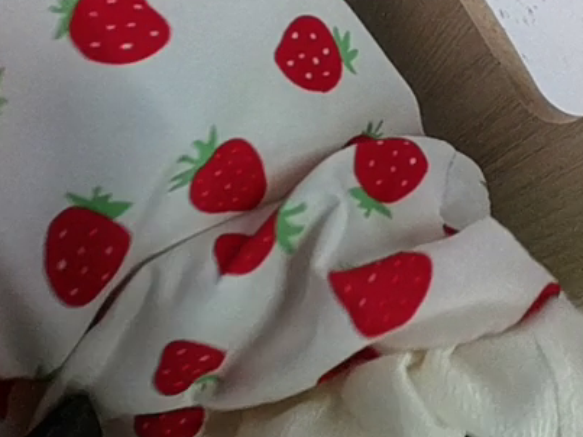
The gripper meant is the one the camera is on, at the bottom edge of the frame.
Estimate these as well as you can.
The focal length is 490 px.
Question: Gripper needs to go left or right to reach the cloth at (128, 171)?
Answer: Left

Question: What is the up/down distance the TCP must travel in the tool frame to align with the cloth at (128, 171)? Report lengths in centimetres.
Answer: Up by 5.4 centimeters

Question: How far must the jaws travel forward to reach the level of the cloth at (128, 171)? Report lengths in centimetres.
Answer: ~1.2 centimeters

